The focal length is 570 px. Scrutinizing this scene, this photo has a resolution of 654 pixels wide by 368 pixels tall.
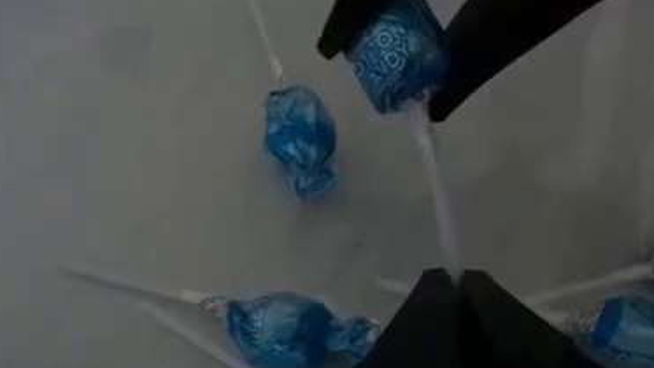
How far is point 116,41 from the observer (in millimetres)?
201

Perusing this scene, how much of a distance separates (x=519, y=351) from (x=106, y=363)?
11.2cm

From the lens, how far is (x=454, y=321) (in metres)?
0.081

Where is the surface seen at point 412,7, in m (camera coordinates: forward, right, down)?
(0.108, 0.017, -0.033)

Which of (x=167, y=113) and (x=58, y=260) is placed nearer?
(x=58, y=260)

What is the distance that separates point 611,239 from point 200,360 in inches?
4.73

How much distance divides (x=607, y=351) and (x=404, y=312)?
7.6 centimetres

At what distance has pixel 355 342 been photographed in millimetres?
136

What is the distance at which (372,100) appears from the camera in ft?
0.367

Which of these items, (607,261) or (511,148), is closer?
(607,261)

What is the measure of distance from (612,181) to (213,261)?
12.4cm

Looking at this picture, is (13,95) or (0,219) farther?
(13,95)

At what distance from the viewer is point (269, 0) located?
21.1cm

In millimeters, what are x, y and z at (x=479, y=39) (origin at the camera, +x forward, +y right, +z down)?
(104, 29, -27)

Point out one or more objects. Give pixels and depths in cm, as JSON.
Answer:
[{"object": "blue lollipops", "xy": [290, 332], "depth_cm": 13.3}]

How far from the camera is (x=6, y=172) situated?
0.176m

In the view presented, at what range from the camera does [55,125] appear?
184mm

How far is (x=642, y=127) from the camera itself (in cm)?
18.1
